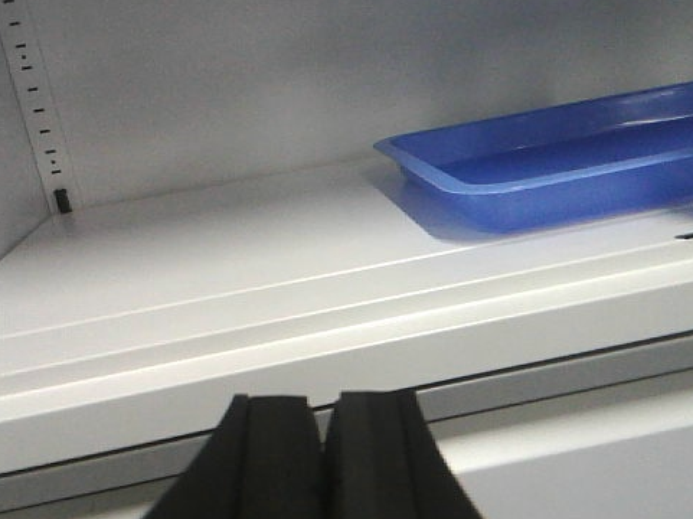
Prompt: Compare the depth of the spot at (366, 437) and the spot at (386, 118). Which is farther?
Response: The more distant is the spot at (386, 118).

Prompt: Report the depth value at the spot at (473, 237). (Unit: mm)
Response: Around 407 millimeters.

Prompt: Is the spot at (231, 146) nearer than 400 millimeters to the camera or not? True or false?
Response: False.

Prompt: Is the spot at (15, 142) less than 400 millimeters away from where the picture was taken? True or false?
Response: False.

